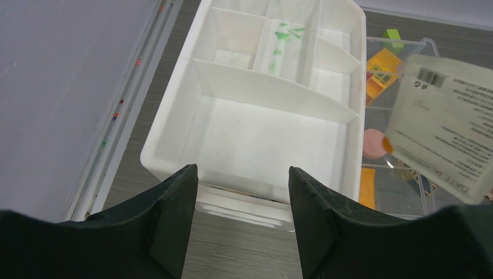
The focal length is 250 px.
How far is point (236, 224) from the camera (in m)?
0.409
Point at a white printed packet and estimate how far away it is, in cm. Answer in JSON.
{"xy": [439, 133], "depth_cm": 21.9}
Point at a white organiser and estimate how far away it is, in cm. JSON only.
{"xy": [261, 113], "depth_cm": 25.2}
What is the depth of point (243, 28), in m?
0.247
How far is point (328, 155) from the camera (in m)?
0.239
